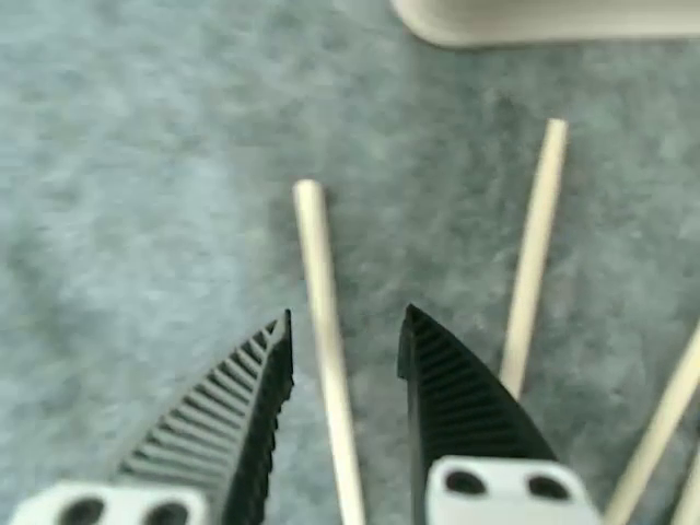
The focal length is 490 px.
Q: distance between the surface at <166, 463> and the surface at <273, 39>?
0.107 meters
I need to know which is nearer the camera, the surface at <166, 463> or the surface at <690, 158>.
The surface at <166, 463>
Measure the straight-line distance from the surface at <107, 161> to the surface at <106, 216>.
0.015 meters
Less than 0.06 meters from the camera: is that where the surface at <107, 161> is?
No
